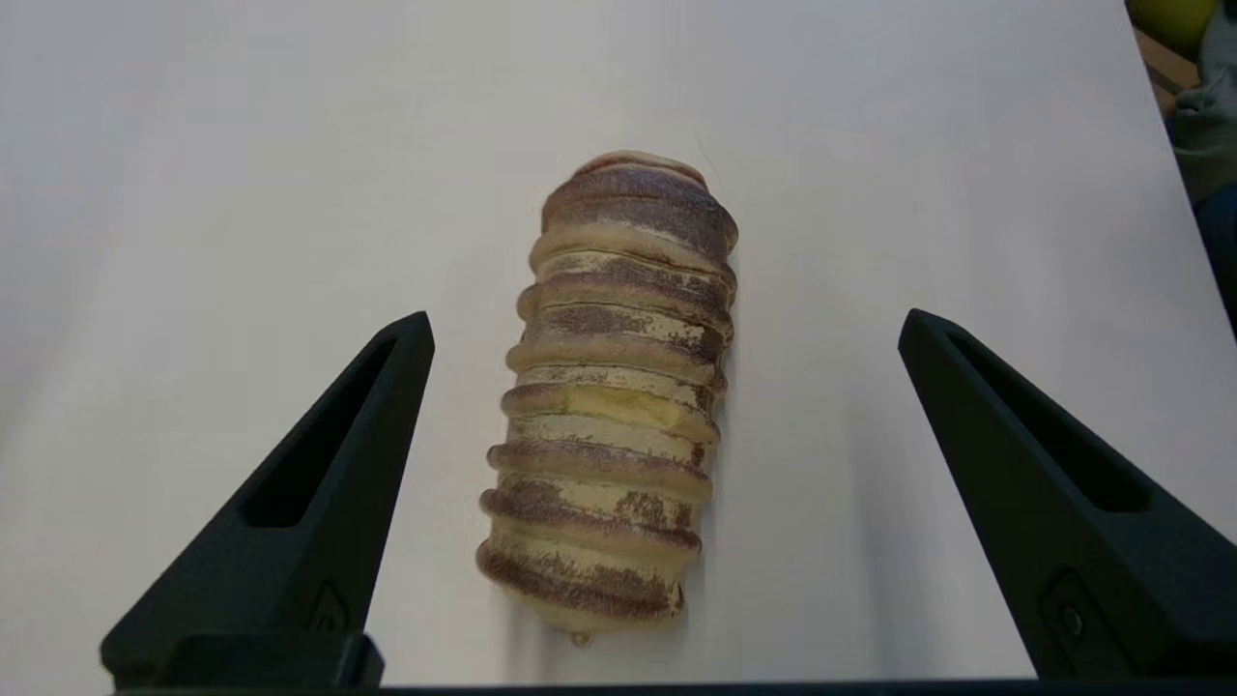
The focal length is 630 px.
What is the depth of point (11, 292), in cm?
22.9
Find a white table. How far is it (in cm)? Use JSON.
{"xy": [192, 192], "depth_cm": 24.5}
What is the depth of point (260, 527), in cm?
7.3
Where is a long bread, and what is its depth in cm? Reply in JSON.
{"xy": [609, 405], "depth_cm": 16.7}
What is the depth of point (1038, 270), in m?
0.23
